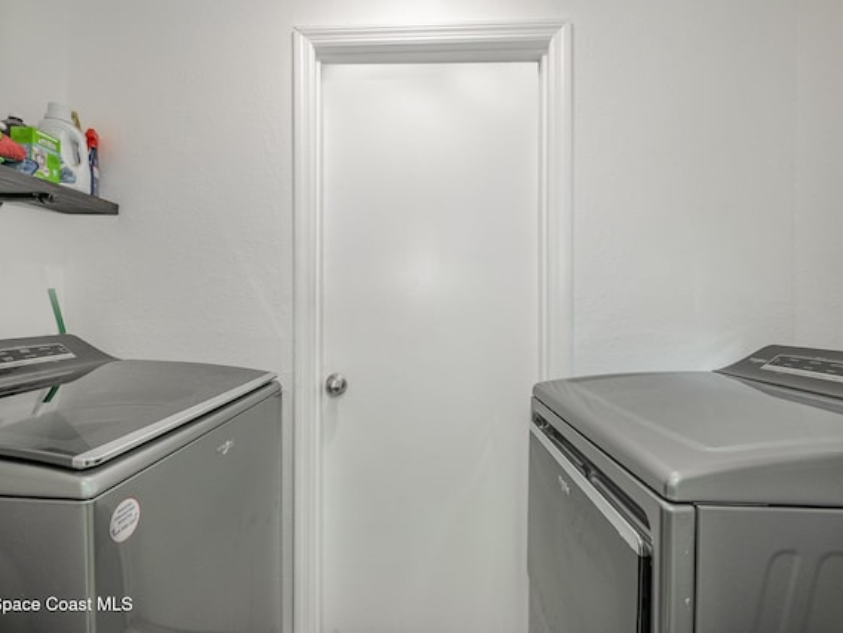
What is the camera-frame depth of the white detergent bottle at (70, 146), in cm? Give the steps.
Opposite edges: (49, 102), (88, 194)
Actual size across the view: about 27.8 cm
Size in the image = sqrt((88 - 49)^2 + (194 - 102)^2) = 100 px
Focal length: about 510 px
Distance = focal length * actual size / size in the image = 510 * 27.8 / 100 = 141.8 cm
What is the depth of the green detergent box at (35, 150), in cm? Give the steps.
Opposite edges: (11, 126), (59, 183)
Actual size across the view: about 18.9 cm
Size in the image = sqrt((59 - 11)^2 + (183 - 126)^2) = 75 px
Distance = focal length * actual size / size in the image = 510 * 18.9 / 75 = 128.5 cm
